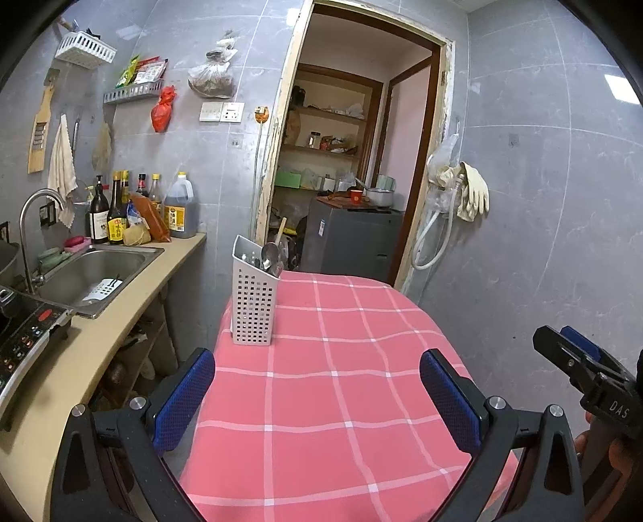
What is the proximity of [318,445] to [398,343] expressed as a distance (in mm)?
292

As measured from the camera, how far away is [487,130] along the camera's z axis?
729mm

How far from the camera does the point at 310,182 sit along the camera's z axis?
2.11 meters

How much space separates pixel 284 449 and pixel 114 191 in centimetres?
92.7

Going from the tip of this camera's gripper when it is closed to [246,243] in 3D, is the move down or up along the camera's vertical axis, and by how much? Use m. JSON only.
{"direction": "up", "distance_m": 0.102}

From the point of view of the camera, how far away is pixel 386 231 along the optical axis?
1480mm

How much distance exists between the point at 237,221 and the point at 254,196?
12.2 cm

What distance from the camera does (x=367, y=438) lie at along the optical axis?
0.27m

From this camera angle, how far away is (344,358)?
43.1 cm

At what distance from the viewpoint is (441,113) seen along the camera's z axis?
2.819 feet

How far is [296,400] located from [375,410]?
0.12m

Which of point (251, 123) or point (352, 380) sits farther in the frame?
point (251, 123)

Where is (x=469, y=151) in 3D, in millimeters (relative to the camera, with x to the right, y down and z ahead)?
(690, -587, 863)

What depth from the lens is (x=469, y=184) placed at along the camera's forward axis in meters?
0.78

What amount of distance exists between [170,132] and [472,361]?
150.9cm

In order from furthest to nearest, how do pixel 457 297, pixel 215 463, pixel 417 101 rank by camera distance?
pixel 417 101 → pixel 457 297 → pixel 215 463

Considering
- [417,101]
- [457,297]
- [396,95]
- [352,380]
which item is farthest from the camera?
[396,95]

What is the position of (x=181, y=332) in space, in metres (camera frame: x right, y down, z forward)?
(-0.689, 0.266, 1.106)

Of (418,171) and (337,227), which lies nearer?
(418,171)

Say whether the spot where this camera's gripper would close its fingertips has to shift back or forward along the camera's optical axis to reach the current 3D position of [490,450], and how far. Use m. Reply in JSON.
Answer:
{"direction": "back", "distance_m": 0.086}

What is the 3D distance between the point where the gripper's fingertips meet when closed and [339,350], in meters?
0.34

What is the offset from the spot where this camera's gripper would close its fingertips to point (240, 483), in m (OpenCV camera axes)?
(-0.081, 0.179, 0.055)

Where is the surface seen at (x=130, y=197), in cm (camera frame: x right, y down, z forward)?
(-67.7, -29.7, 67.1)

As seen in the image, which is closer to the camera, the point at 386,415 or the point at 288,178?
the point at 386,415

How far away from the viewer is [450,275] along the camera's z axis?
1010 millimetres

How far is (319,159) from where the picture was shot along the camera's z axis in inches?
83.42

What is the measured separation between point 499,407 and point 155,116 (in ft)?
3.59
